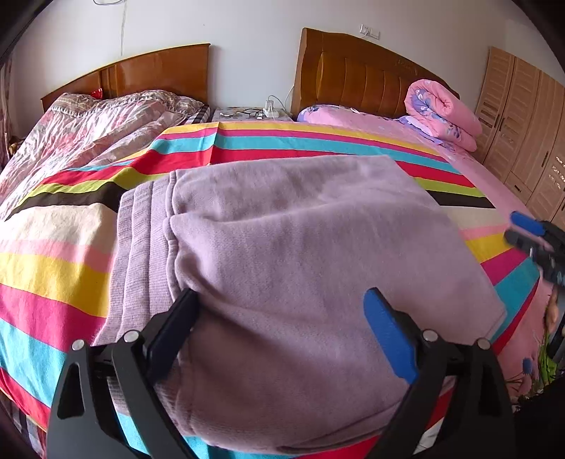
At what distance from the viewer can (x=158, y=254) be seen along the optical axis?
11.8cm

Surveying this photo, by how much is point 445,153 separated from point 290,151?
4.222ft

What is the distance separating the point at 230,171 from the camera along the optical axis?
17.2 cm

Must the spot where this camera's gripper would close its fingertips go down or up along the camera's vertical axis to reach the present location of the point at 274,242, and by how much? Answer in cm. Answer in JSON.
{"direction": "up", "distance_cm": 3.0}

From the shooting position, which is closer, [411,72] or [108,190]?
[108,190]

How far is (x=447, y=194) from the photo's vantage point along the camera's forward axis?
0.351 metres

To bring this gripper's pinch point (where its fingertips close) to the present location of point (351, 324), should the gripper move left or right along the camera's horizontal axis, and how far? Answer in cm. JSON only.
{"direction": "right", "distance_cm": 3.8}

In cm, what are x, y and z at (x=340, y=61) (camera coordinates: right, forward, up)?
(40.9, 111.0, 117.3)

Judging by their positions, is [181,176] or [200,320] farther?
[181,176]

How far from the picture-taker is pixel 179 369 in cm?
7.9

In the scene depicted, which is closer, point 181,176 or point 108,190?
point 181,176

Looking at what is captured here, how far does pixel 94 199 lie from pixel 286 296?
0.856 feet

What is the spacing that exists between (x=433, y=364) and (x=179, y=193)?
174 mm

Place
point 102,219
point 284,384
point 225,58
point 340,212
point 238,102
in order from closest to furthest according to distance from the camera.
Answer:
point 284,384 → point 340,212 → point 102,219 → point 225,58 → point 238,102

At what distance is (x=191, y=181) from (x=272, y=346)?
0.426 feet

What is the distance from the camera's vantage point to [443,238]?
6.60 inches

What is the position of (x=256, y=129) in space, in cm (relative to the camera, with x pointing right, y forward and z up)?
(-5.1, 42.3, 21.8)

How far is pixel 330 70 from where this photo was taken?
1147 millimetres

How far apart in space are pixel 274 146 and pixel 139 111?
0.974m

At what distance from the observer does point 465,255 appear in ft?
0.517

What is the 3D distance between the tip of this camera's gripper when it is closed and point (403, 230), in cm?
11.2

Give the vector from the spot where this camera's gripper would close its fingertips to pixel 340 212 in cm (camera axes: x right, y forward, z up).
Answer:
(4.3, 2.2, 4.9)

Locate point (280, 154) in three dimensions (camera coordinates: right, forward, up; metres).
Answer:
(0.000, 0.346, 0.131)

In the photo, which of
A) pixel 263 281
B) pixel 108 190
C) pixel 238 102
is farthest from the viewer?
pixel 238 102

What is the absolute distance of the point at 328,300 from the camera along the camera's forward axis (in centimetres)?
11.5

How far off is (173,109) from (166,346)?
1.362 meters

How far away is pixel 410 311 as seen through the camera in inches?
4.60
